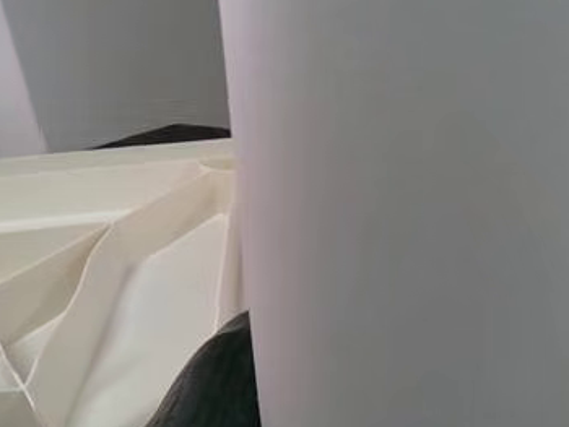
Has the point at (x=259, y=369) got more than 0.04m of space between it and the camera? yes
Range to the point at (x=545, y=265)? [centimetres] approx. 5.3cm
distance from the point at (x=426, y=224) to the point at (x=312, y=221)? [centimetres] approx. 1.0cm
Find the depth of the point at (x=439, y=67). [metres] approx. 0.052m
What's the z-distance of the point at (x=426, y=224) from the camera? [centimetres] approx. 5.3cm
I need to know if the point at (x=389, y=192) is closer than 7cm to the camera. yes
